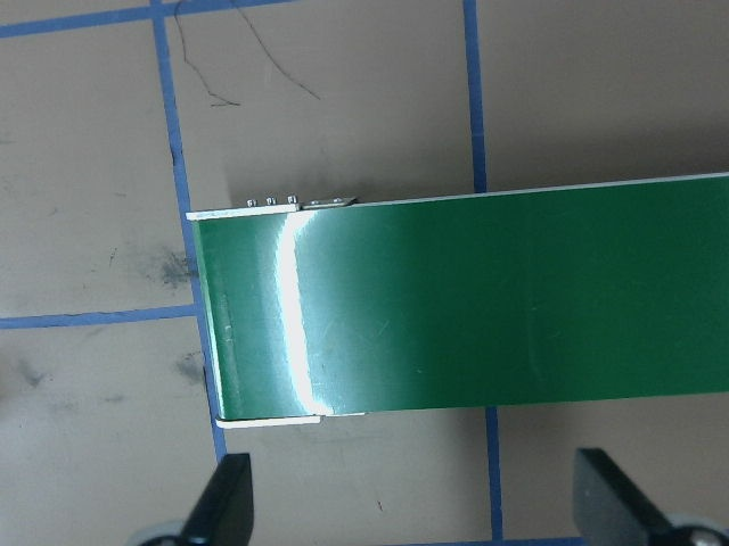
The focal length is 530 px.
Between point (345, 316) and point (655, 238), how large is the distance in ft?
0.714

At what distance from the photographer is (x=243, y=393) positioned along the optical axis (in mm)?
386

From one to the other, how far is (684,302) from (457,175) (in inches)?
7.28

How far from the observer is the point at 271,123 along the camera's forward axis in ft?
1.385

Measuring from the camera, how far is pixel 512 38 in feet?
1.313

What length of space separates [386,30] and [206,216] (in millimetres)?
198

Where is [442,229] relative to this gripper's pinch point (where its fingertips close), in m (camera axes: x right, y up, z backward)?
(0.038, 0.088, -0.201)

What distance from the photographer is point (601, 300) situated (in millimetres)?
363

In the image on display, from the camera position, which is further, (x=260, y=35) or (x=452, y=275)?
(x=260, y=35)

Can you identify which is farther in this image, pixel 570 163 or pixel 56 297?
pixel 56 297

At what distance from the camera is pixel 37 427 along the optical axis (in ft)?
1.581

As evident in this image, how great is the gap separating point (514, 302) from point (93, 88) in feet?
1.215

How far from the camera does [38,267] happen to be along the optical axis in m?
0.455

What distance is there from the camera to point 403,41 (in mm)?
405

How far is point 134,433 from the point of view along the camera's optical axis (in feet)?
1.565

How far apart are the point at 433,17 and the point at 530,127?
11.2cm

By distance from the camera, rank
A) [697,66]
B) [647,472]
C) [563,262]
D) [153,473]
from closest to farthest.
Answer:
1. [563,262]
2. [697,66]
3. [647,472]
4. [153,473]

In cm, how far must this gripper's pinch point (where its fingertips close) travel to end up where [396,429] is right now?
31.1

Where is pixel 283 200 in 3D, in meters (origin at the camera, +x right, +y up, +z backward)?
(-0.071, 0.059, -0.432)

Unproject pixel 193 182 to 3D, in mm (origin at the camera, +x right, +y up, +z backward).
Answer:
(-145, 74, -434)

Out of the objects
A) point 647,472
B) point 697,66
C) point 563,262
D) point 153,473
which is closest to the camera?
point 563,262

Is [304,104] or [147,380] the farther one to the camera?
[147,380]

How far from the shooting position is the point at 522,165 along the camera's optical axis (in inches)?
16.38

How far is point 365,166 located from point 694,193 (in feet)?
0.767

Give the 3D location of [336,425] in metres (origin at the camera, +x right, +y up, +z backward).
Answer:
(-0.029, -0.136, -0.464)

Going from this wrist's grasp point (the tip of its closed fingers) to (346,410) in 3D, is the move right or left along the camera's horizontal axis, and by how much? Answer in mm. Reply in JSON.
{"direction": "left", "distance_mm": 28}

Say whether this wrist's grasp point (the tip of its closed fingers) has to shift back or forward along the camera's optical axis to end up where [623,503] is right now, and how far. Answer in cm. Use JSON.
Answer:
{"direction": "back", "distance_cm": 4.4}
